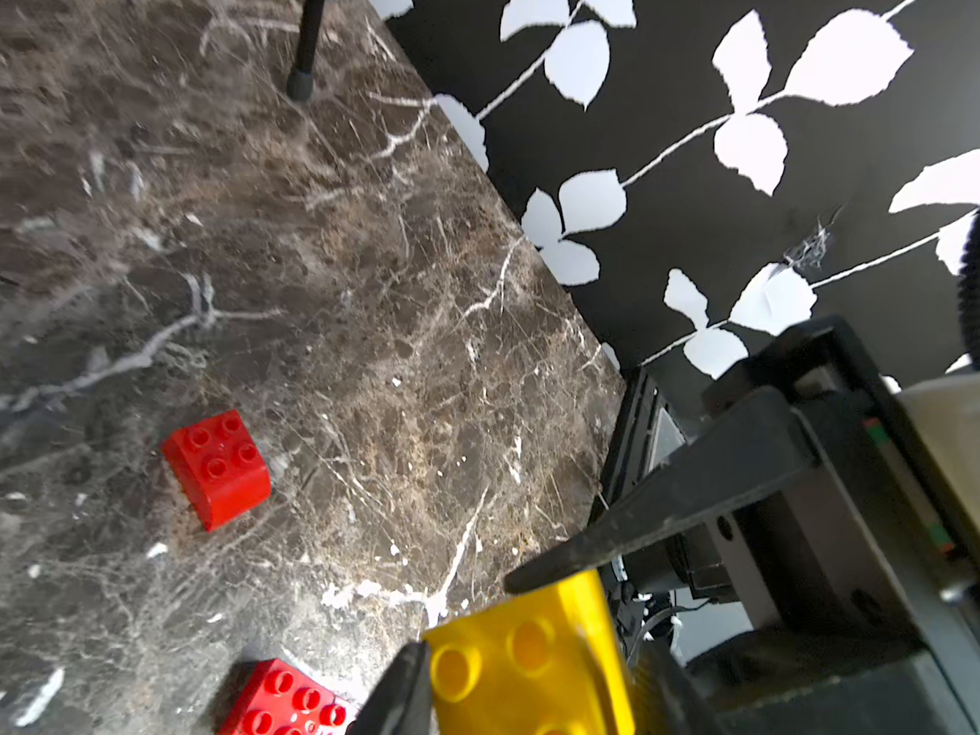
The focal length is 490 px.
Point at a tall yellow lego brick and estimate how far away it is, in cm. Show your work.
Pixel: (531, 701)
Endpoints: (438, 723), (626, 672)
Apparent span = √((626 - 438)² + (723 - 672)²) = 195 px
Real span ≈ 3.6 cm
Distance = focal length × real span / apparent span = 490 × 3.6 / 195 = 9.0 cm
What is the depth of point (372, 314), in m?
0.381
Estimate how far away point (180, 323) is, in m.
0.272
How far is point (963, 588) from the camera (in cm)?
10.3
